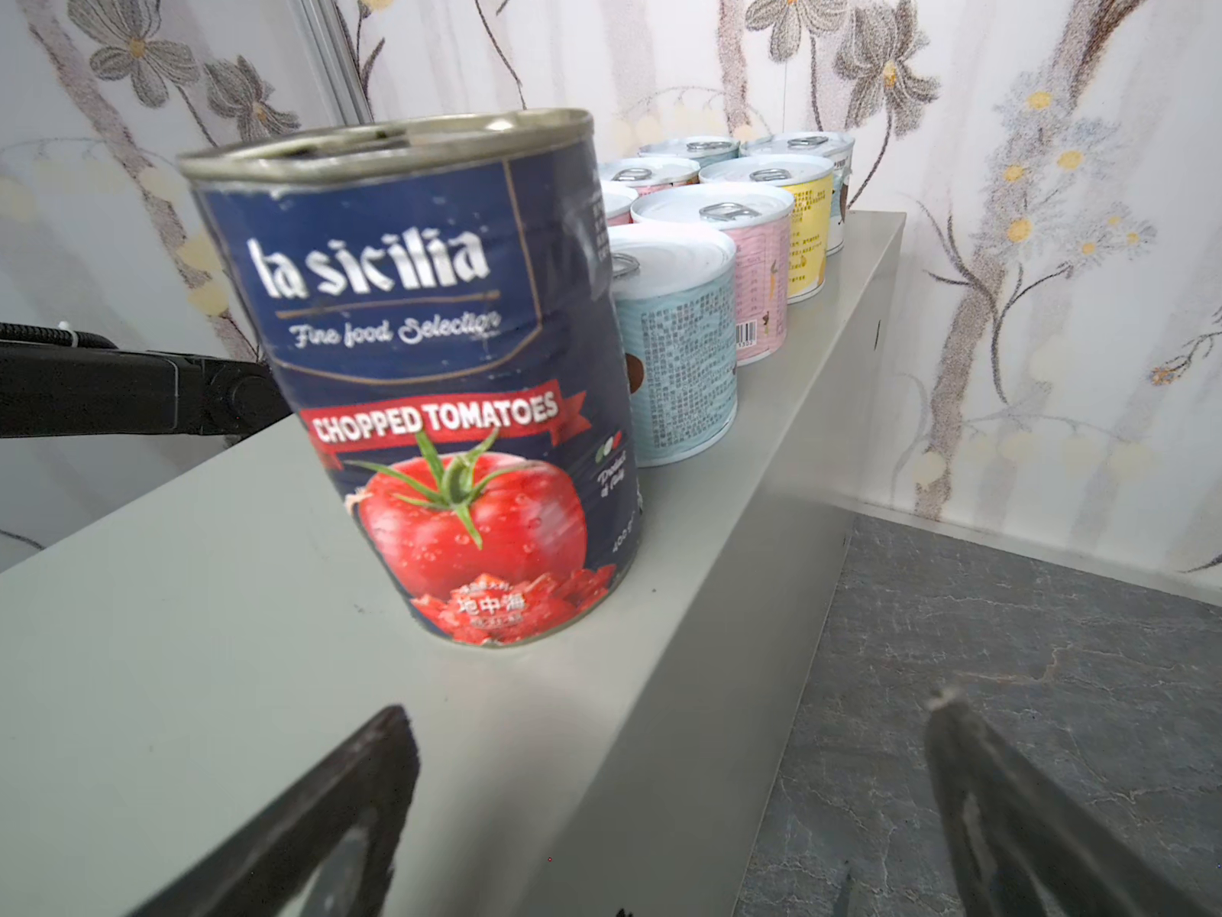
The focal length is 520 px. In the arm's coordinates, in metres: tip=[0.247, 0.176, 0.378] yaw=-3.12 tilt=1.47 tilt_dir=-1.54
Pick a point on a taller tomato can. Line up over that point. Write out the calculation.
Taller tomato can: at (414, 243)
Going straight down, the gripper lands at: (673, 792)
Gap right in the image: about -0.032 m
Gap up in the image: about 0.033 m
Image right, in the arm's axes = (cos(yaw), sin(yaw)) = (cos(-3.12), sin(-3.12)) = (-1.000, -0.022)
Image up, in the arm's axes = (-sin(yaw), cos(yaw)) = (0.022, -1.000)
Move = gap right * image right + gap up * image up = -0.032 * (-1.000, -0.022) + 0.033 * (0.022, -1.000) = (0.033, -0.032) m
New position = tip + move = (0.247, 0.176) + (0.033, -0.032) = (0.280, 0.144) m
Distance to move = sqrt(0.033^2 + (-0.032)^2) = 0.046 m
Lined up already (within 0.02 m)? 0.046 >= 0.02, so no
